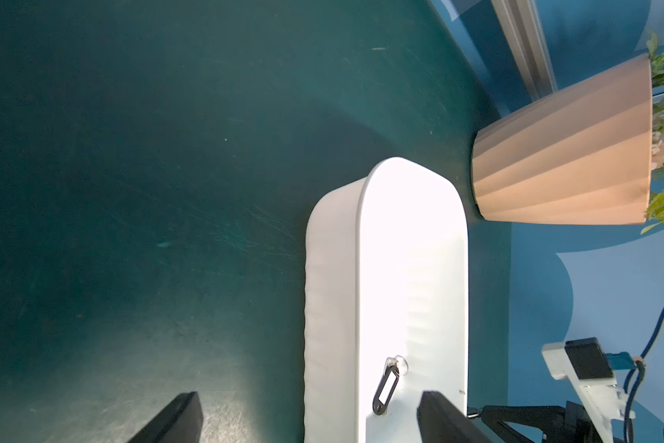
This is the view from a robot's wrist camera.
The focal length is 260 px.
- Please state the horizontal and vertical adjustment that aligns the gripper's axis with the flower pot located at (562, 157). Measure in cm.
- It's 30.9cm to the right and 2.9cm up.
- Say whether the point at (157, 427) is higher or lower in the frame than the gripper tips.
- The point at (157, 427) is lower in the frame.
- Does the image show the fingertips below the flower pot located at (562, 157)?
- Yes.
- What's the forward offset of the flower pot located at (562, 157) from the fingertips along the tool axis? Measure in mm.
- About 266mm along the axis.
